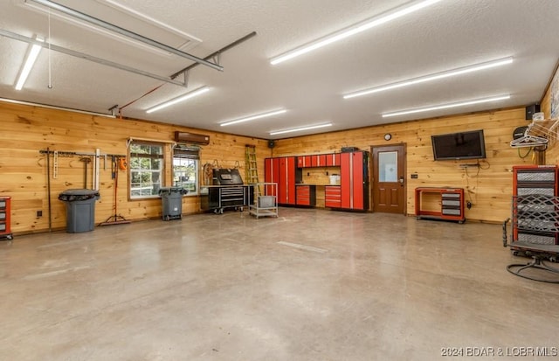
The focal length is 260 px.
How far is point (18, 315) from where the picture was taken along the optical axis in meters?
2.20

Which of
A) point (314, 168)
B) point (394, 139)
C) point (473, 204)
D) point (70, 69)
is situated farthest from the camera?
point (314, 168)

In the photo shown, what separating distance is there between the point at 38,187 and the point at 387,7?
23.6 feet

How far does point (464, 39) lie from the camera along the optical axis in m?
3.07

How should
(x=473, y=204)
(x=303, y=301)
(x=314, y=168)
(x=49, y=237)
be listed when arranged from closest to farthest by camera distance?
(x=303, y=301)
(x=49, y=237)
(x=473, y=204)
(x=314, y=168)

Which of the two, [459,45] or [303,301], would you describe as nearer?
[303,301]

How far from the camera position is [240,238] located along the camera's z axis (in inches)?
195

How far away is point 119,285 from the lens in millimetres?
2807

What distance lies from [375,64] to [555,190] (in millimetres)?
2953

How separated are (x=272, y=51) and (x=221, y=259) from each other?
9.53ft

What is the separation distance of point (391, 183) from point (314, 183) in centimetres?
287

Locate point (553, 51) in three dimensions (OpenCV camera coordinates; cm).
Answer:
(359, -170, 338)

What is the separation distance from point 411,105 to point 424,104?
272 millimetres

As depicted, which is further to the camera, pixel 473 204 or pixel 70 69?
pixel 473 204

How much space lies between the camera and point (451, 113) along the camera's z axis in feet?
21.5

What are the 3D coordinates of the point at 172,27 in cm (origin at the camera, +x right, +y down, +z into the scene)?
(-116, -166, 280)

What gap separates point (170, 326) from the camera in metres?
2.02

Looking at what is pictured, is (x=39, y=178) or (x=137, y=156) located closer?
(x=39, y=178)

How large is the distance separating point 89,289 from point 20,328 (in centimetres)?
69

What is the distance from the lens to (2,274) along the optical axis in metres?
3.15

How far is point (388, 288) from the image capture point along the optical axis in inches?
105

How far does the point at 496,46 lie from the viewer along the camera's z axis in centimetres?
326

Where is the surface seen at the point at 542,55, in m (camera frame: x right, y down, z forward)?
(3.57, -1.70, 3.49)
